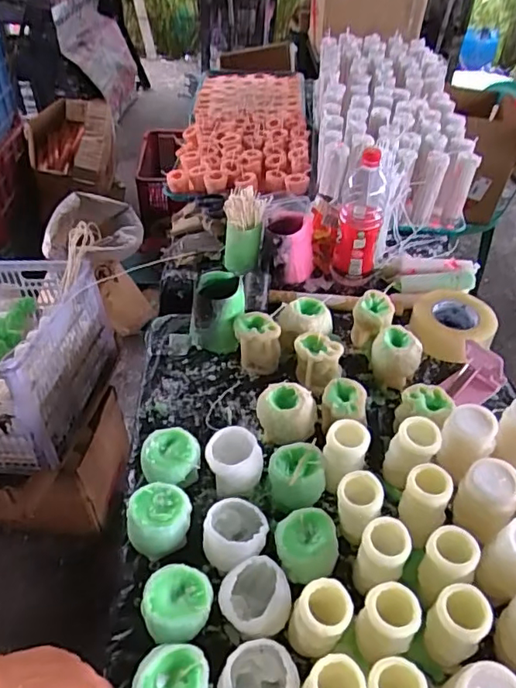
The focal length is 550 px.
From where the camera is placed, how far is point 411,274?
1020 mm

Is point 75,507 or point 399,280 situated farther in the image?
point 75,507

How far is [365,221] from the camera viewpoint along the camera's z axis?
97.3 cm

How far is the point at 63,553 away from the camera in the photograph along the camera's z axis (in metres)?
1.327

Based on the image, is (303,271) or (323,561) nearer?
(323,561)

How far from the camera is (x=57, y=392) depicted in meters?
1.040

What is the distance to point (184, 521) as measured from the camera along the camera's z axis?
62.6 centimetres

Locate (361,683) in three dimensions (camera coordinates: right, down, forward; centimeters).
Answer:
(9.0, 29.7, 47.9)

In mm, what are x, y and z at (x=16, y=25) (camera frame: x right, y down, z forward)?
(-957, -1265, 2175)

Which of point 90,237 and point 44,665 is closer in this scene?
point 44,665

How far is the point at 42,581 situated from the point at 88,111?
4.977 feet

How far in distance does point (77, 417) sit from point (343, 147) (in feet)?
2.537

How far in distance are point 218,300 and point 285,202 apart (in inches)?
13.75

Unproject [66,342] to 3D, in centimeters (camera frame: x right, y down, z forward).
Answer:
(-37.0, -0.2, 105.9)

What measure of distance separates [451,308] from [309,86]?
4.137 feet

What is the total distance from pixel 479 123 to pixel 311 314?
1.390 m

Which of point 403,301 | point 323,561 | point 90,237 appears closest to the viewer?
point 323,561

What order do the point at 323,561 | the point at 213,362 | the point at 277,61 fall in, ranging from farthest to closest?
the point at 277,61, the point at 213,362, the point at 323,561

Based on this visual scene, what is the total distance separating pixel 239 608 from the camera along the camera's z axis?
0.575m

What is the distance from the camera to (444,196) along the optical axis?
1.172 meters

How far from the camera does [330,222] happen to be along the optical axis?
3.463 feet

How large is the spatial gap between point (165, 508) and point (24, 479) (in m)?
0.496

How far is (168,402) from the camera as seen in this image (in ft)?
2.708
